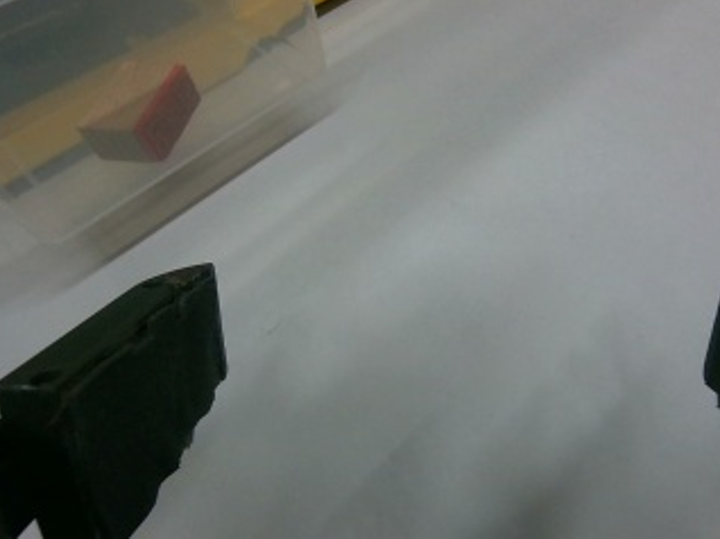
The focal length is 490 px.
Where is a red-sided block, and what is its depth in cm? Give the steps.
Pixel: (141, 114)
Edge pixels: (112, 159), (174, 66)
Apparent span = √((174 - 112)² + (159 - 66)²) = 112 px
True span ≈ 3.4 cm
Distance from the camera = focal length × true span / apparent span = 490 × 3.4 / 112 = 14.9 cm
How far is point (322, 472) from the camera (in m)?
0.13
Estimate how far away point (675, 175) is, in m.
0.18
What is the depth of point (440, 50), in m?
0.23
